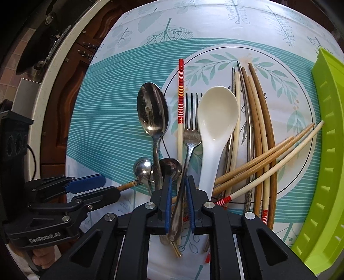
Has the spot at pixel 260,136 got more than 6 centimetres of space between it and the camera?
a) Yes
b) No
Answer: a)
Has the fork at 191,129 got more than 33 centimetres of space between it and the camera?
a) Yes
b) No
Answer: b)
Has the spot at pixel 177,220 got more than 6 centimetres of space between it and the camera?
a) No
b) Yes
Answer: b)
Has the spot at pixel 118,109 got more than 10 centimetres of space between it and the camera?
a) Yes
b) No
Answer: a)
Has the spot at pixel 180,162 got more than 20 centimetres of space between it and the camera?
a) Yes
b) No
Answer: b)
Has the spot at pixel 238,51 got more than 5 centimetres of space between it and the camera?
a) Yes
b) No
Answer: a)
